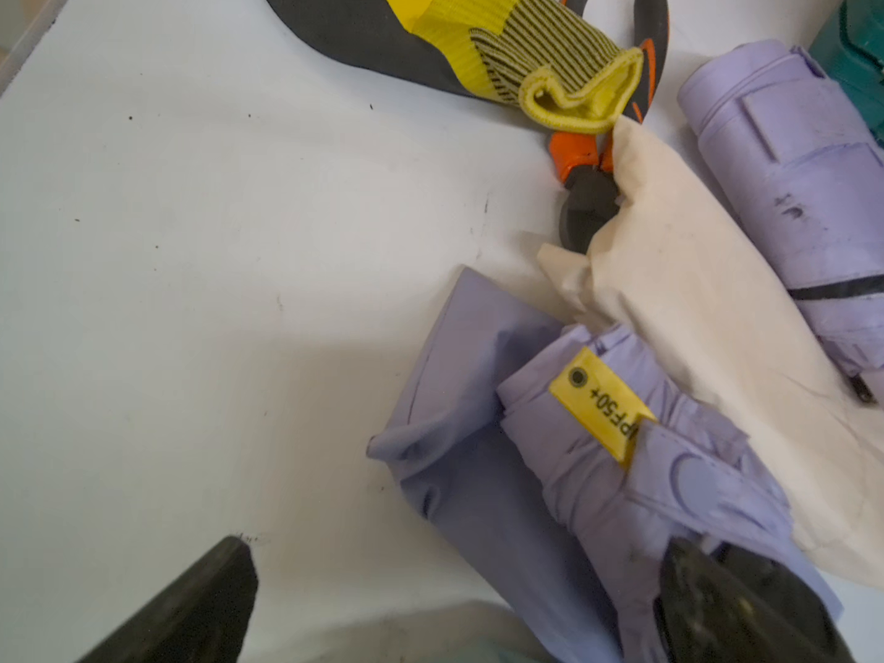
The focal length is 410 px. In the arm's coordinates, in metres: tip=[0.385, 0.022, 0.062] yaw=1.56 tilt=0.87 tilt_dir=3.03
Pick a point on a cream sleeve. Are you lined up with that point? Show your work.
Cream sleeve: at (701, 341)
Going straight down, the gripper lands at: (442, 543)
Gap right in the picture ≈ 0.081 m
Gap up in the picture ≈ 0.056 m
Picture right, in the arm's axes = (cos(yaw), sin(yaw)) = (cos(1.56), sin(1.56)) = (0.011, 1.000)
Picture up, in the arm's axes = (-sin(yaw), cos(yaw)) = (-1.000, 0.011)
Move = gap right × picture right + gap up × picture up = 0.081 × (0.011, 1.000) + 0.056 × (-1.000, 0.011) = (-0.055, 0.082) m
Goal = tip + move = (0.385, 0.022) + (-0.055, 0.082) = (0.330, 0.104) m
Distance to move = √((-0.055)² + 0.082²) = 0.099 m
Lined up (within 0.02 m)? 0.099 ≥ 0.02, so no
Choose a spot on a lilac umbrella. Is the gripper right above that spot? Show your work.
Lilac umbrella: at (637, 467)
Going straight down, the gripper lands at: (442, 543)
Gap right in the picture ≈ 0.045 m
Gap up in the picture ≈ 0.018 m
Picture right, in the arm's axes = (cos(yaw), sin(yaw)) = (cos(1.56), sin(1.56)) = (0.011, 1.000)
Picture up, in the arm's axes = (-sin(yaw), cos(yaw)) = (-1.000, 0.011)
Move = gap right × picture right + gap up × picture up = 0.045 × (0.011, 1.000) + 0.018 × (-1.000, 0.011) = (-0.018, 0.045) m
Goal = tip + move = (0.385, 0.022) + (-0.018, 0.045) = (0.367, 0.067) m
Distance to move = √((-0.018)² + 0.045²) = 0.048 m
Lined up (within 0.02 m)? 0.048 ≥ 0.02, so no
